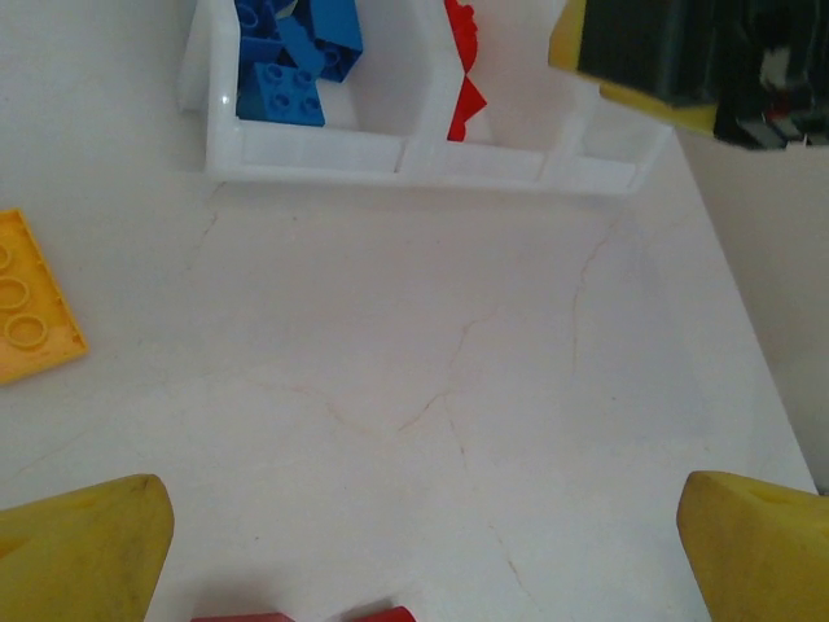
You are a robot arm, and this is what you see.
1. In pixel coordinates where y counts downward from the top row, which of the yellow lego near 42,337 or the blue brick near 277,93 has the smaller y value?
the blue brick
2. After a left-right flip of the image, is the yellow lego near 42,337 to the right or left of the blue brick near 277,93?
right
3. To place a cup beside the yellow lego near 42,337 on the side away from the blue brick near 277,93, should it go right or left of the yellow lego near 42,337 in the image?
left
